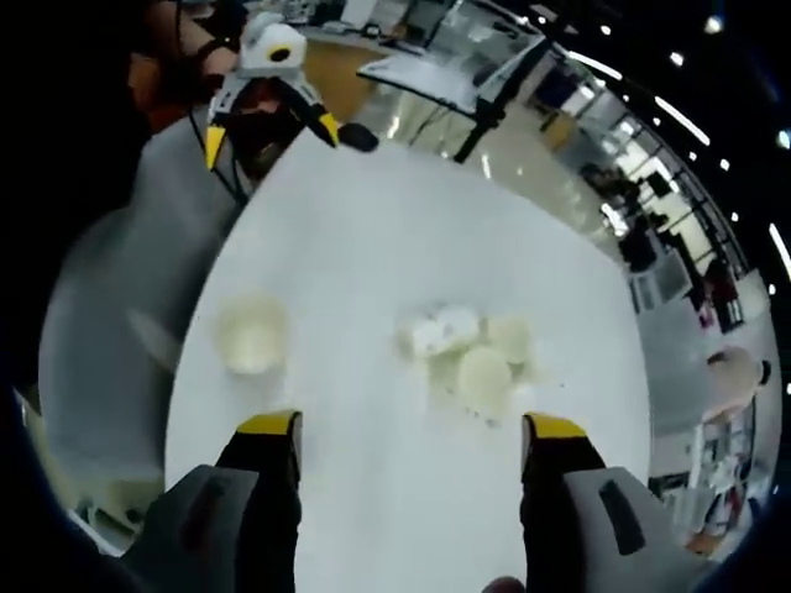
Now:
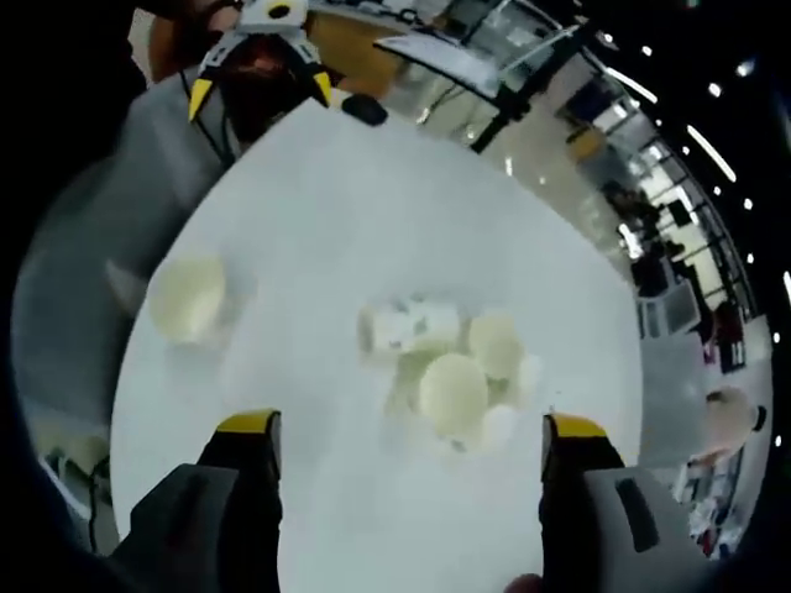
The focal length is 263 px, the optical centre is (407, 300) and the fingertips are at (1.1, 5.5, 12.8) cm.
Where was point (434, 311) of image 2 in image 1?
[456, 316]
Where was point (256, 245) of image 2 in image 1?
[290, 277]
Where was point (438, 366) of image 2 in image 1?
[470, 359]
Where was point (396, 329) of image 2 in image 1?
[429, 335]
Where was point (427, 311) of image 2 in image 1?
[450, 317]
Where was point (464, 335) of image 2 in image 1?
[483, 331]
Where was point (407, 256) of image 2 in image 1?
[421, 271]
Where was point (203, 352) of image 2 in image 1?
[263, 380]
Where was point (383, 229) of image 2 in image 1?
[397, 250]
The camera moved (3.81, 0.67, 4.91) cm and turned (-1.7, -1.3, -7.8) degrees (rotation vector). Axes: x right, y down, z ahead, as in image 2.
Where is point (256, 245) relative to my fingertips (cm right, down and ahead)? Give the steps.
In image 1: (290, 277)
Lens distortion: too large to triangulate
Estimated depth ≈ 26.4 cm
Right of the camera ≈ -17.5 cm
Down from the camera ≈ -6.4 cm
From the fingertips = (right, down, depth) − fingertips = (-17.5, -6.4, 26.4) − (1.1, 5.5, 12.8) = (-18.6, -11.9, 13.6) cm
Would closing now pinch that exact spot? no
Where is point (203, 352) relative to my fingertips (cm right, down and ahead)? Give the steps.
In image 1: (263, 380)
Lens distortion: too large to triangulate
Estimated depth ≈ 20.3 cm
Right of the camera ≈ -20.7 cm
Down from the camera ≈ 5.3 cm
From the fingertips = (right, down, depth) − fingertips = (-20.7, 5.3, 20.3) − (1.1, 5.5, 12.8) = (-21.8, -0.2, 7.5) cm
Would closing now pinch that exact spot? no
